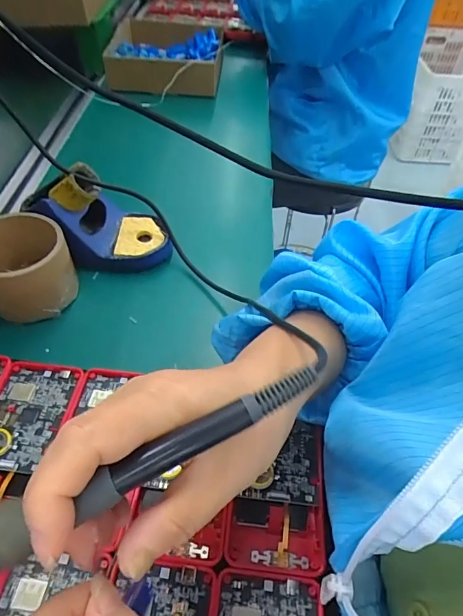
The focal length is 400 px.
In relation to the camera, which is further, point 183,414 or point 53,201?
point 53,201

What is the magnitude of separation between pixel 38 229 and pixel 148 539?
32.4 cm

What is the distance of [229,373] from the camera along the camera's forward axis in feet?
0.647

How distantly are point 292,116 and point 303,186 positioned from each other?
0.154 meters

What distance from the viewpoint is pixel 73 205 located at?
1.285 ft

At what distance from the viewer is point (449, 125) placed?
1899 millimetres

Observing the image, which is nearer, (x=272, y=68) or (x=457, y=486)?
(x=457, y=486)

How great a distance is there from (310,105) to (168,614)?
0.907 metres

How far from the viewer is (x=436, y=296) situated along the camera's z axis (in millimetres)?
213

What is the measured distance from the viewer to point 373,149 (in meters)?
0.896

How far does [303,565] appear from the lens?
24.8 centimetres

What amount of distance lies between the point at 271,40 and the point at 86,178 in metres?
0.565

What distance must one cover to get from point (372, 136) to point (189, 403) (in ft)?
2.842

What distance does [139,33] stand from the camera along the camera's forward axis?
83.7 cm

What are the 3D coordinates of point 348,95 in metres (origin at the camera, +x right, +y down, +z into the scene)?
(0.240, -0.437, 0.825)

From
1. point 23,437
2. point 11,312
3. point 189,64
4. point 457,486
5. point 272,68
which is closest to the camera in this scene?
point 457,486

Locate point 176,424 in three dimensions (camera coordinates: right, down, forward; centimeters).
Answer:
(-2.2, 4.8, 16.4)

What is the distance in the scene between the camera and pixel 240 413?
16.4 cm

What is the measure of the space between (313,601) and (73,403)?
20.8cm

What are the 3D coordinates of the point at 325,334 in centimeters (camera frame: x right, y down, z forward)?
(6.1, 1.7, 25.8)

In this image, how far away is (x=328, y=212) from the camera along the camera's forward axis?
104.4 cm

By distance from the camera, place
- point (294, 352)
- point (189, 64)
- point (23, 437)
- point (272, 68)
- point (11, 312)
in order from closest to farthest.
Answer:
point (294, 352) < point (23, 437) < point (11, 312) < point (189, 64) < point (272, 68)
